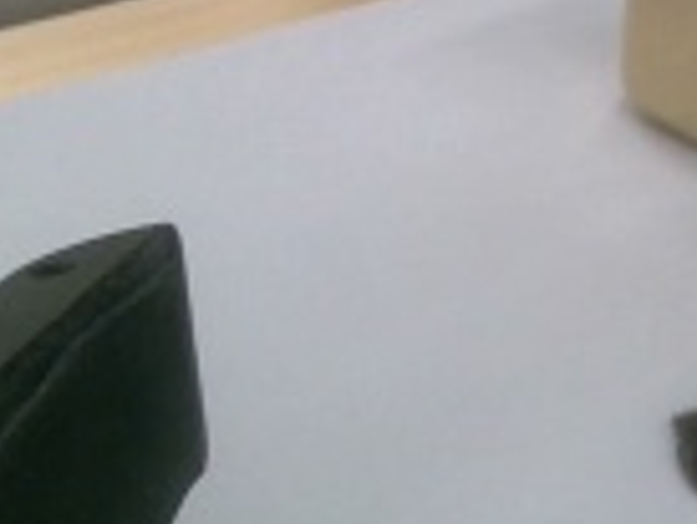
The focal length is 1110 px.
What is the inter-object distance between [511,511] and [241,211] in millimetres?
147

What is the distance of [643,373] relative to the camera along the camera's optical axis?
11.75 inches

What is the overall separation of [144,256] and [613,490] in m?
0.204

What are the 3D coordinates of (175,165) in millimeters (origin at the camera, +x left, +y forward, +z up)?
(55, 393, 33)

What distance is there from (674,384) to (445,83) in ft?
0.600

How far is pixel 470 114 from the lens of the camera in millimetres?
416

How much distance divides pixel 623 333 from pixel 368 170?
0.379 ft

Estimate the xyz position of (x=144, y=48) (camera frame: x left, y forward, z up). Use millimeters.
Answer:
(85, 506, 93)

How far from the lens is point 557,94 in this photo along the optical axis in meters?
0.428

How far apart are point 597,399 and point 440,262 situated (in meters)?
0.074

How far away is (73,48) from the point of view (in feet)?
1.659

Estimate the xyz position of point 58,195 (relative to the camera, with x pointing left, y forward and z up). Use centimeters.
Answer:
(8.9, 37.9, 2.2)

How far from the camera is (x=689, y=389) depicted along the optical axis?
0.293m

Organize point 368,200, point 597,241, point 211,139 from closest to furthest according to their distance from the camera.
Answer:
point 597,241, point 368,200, point 211,139

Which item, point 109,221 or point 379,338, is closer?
point 379,338

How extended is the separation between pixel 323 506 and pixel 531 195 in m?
0.145

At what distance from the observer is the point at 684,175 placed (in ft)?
1.240

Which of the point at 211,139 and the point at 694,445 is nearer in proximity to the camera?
the point at 694,445

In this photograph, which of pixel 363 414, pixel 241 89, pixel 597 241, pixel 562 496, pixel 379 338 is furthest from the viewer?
pixel 241 89

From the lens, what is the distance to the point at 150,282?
0.086 meters

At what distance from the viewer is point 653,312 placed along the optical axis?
1.048 ft

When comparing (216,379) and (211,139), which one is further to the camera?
(211,139)

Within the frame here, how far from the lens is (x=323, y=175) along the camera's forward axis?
0.384 metres
